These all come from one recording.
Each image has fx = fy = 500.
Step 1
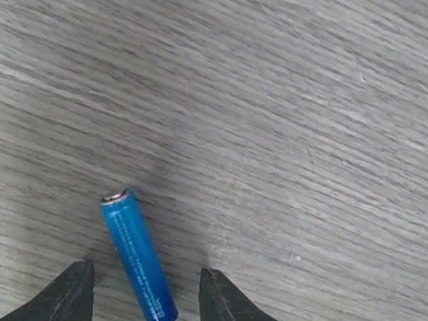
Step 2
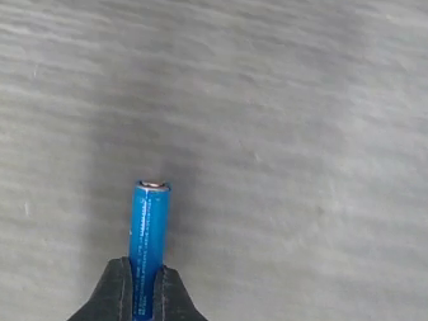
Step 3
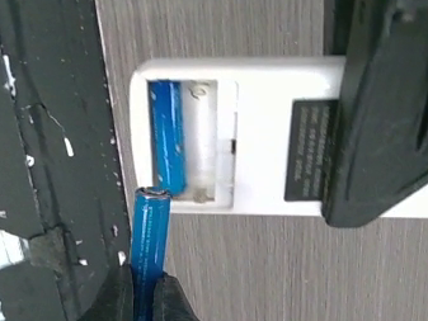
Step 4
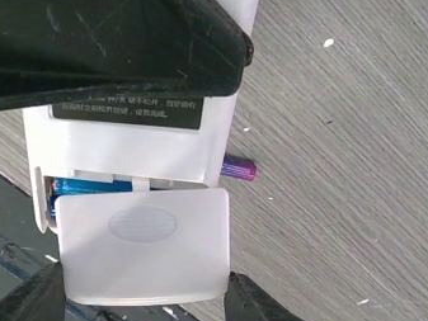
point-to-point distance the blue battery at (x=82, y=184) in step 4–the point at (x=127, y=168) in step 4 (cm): 1.5
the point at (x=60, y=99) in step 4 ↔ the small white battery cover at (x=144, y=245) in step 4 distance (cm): 5.3
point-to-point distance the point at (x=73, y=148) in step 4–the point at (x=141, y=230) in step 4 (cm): 3.0
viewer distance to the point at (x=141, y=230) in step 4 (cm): 13.7
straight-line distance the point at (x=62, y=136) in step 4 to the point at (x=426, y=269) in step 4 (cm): 29.4
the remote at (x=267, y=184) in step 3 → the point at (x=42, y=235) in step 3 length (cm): 21.8
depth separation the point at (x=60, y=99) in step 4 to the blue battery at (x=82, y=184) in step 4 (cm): 3.3
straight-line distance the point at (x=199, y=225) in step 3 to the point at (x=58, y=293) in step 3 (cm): 11.8
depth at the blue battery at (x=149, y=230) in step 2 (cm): 13.6
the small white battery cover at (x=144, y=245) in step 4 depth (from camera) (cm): 13.9
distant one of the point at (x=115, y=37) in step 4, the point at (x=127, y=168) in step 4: point at (x=127, y=168) in step 4
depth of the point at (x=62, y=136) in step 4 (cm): 12.4
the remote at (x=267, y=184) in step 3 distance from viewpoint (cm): 17.1
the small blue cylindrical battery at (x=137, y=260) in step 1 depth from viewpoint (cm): 14.0
